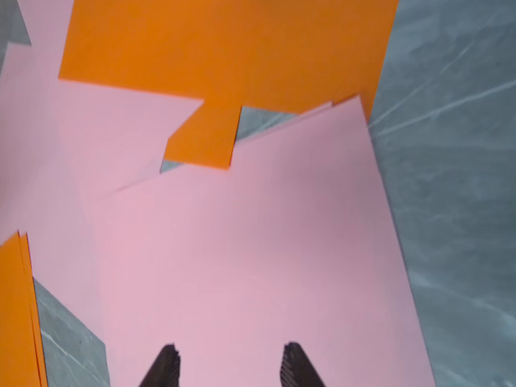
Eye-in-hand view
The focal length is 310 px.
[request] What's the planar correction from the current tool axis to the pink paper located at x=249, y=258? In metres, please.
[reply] right 0.009 / down 0.037
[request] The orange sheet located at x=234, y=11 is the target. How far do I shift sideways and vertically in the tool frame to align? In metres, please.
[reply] left 0.001 / up 0.092
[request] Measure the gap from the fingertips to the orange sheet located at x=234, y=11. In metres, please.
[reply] 0.202
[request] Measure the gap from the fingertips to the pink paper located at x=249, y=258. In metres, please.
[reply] 0.099
